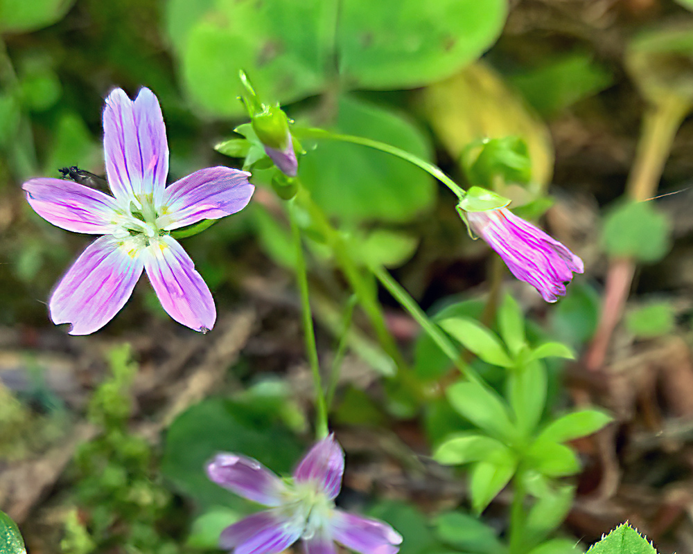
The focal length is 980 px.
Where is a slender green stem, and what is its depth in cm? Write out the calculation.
Position in the image: (310, 332)
Endpoints: (289, 208), (324, 436)
Span in pixels = √((324 - 289)² + (436 - 208)²) = 231 px
Physical span ≈ 1.9 cm
Distance from the camera = focal length · physical span / span in pixels = 980 · 1.9 / 231 = 8.1 cm
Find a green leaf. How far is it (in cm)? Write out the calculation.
Position in the image: (226, 438)
Endpoints: (161, 462), (286, 429)
Span in pixels = √((286 - 161)² + (462 - 429)²) = 129 px
Physical span ≈ 1.3 cm
Distance from the camera = focal length · physical span / span in pixels = 980 · 1.3 / 129 = 9.9 cm
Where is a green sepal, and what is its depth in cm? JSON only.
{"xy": [481, 200], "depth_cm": 7.2}
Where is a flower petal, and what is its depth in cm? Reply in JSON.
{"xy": [527, 251], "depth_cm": 7.3}
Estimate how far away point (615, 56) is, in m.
0.12
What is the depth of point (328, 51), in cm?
10.4
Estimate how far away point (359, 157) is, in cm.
10.8
